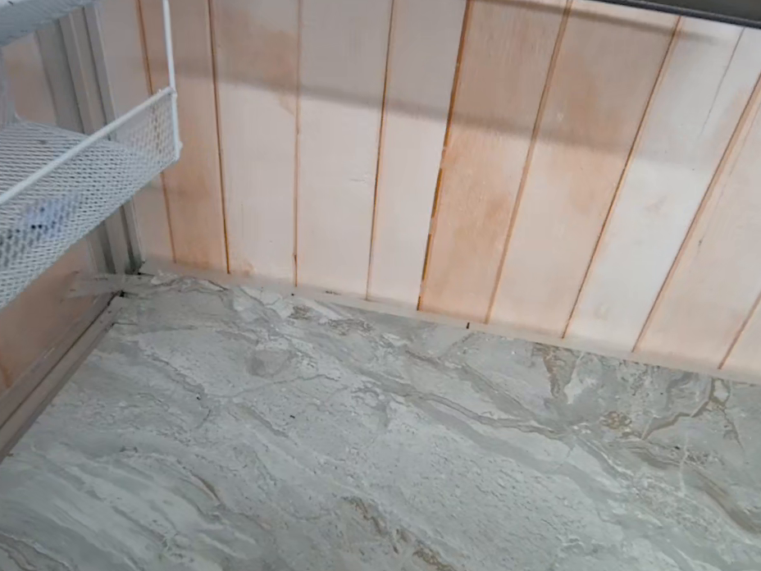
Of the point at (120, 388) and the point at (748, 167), the point at (748, 167) is higher.
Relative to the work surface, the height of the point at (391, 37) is 196 mm.
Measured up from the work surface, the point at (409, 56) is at 186 mm.
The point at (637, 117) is 169 mm above the work surface.
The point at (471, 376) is 0 mm above the work surface.
